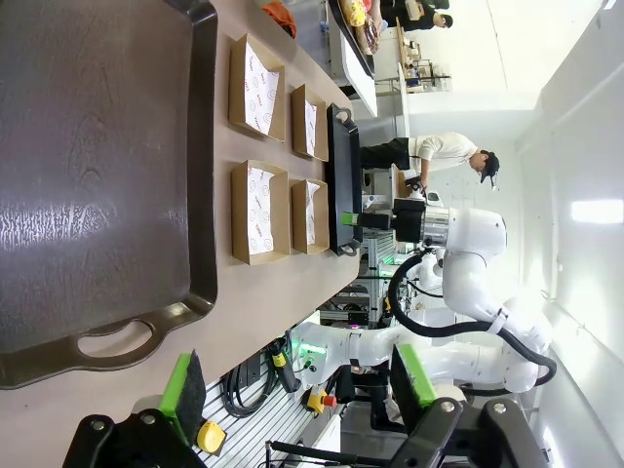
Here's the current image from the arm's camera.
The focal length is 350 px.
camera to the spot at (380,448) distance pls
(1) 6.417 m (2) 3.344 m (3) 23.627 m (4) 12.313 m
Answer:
(2)
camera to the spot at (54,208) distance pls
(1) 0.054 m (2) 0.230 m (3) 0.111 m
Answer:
(2)
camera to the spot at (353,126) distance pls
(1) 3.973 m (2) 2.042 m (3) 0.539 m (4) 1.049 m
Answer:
(4)
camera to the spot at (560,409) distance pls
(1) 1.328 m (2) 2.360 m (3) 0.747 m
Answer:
(2)
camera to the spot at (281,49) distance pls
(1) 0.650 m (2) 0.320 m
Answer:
(1)
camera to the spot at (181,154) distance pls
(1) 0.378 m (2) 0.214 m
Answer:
(1)
